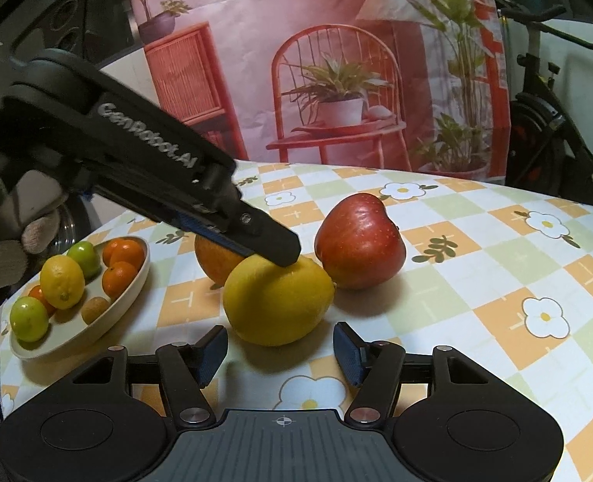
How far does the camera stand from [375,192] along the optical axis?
1.115 ft

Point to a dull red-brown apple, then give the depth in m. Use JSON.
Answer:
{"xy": [212, 263], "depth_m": 0.202}

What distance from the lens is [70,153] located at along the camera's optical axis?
0.263 feet

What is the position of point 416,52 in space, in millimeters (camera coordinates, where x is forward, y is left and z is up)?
(738, -396, 618)

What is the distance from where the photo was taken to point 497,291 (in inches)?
6.58

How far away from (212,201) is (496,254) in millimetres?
224

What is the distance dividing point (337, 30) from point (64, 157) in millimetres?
877

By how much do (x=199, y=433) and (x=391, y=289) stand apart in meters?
0.171

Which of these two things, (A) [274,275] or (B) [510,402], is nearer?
(B) [510,402]

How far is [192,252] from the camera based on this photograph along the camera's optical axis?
11.73 inches

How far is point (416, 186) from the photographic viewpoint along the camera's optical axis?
340 millimetres

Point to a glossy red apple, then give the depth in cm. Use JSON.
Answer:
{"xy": [359, 244], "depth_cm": 16.9}

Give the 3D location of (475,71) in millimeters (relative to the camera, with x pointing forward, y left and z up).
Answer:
(764, -654, 625)

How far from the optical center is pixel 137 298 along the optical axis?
242mm

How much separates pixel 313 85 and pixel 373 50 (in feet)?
0.749

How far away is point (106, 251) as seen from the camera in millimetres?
275

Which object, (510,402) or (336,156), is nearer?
(510,402)

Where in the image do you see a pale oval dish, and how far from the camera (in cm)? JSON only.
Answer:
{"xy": [99, 324], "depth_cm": 18.1}

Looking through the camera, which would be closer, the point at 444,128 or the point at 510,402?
the point at 510,402

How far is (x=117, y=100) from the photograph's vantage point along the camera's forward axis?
0.062 metres

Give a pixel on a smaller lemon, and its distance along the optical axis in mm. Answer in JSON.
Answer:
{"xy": [61, 280], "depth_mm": 215}
